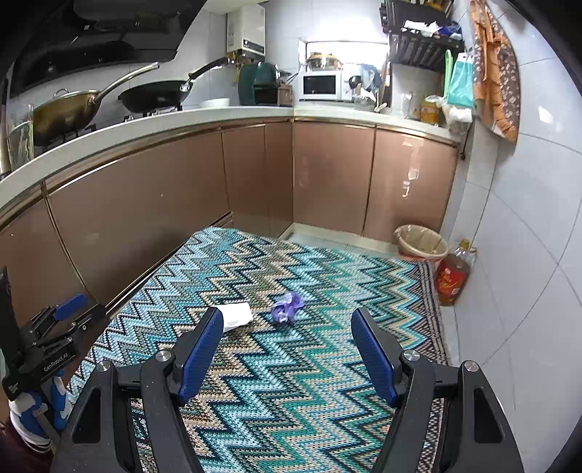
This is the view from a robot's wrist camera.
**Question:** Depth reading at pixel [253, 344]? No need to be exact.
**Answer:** 313 mm or so.

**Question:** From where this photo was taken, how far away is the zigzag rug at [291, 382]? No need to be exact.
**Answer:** 263 mm or so.

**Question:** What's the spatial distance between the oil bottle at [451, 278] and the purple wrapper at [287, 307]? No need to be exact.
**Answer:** Approximately 917 mm.

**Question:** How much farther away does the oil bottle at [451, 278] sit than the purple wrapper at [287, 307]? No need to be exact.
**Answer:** Around 504 mm deeper.

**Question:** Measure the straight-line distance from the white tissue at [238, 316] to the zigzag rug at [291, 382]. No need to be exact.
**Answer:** 133 mm

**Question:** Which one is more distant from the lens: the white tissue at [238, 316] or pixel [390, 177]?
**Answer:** It's pixel [390, 177].

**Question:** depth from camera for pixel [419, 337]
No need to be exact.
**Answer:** Approximately 302 mm.

